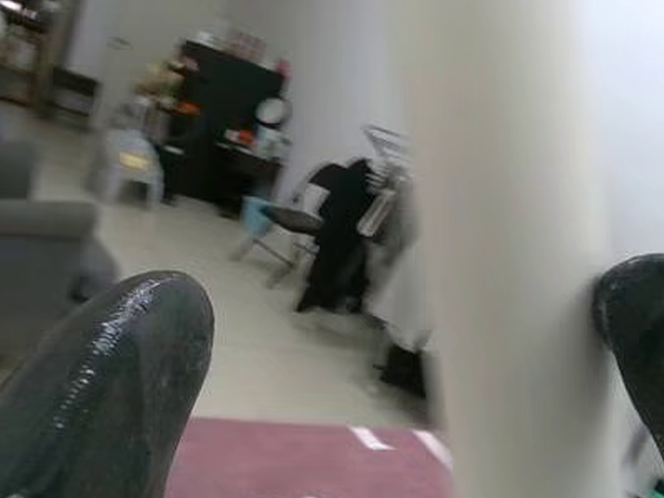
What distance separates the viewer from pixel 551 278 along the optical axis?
0.311ft

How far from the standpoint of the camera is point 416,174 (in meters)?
0.103

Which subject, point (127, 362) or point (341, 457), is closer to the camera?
point (127, 362)

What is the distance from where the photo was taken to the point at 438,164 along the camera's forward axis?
9.8 cm

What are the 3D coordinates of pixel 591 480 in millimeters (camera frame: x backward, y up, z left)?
(-100, -35, -39)

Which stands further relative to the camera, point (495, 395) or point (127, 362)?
point (495, 395)

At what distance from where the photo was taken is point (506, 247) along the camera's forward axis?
0.095 metres

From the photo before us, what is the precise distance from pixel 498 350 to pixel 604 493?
0.029 meters

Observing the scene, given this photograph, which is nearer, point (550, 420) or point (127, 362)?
point (127, 362)

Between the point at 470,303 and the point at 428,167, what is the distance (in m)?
0.021

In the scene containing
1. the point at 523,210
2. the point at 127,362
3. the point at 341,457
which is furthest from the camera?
the point at 341,457

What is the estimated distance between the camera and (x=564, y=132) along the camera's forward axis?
0.095m

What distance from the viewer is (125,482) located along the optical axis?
71 millimetres

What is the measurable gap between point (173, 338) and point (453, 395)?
0.044 meters

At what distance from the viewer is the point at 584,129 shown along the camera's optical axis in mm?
97

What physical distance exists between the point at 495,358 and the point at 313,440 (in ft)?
2.117

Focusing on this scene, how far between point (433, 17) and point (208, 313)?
5.3cm

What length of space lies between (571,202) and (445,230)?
18 mm

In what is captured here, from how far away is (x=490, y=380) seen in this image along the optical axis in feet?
0.327

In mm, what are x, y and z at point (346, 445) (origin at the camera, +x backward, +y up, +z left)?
(-722, -210, -16)

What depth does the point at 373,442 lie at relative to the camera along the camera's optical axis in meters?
0.749

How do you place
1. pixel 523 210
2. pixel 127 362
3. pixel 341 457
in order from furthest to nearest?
pixel 341 457 → pixel 523 210 → pixel 127 362

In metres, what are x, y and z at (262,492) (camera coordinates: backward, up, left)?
(-0.585, -0.210, 0.060)
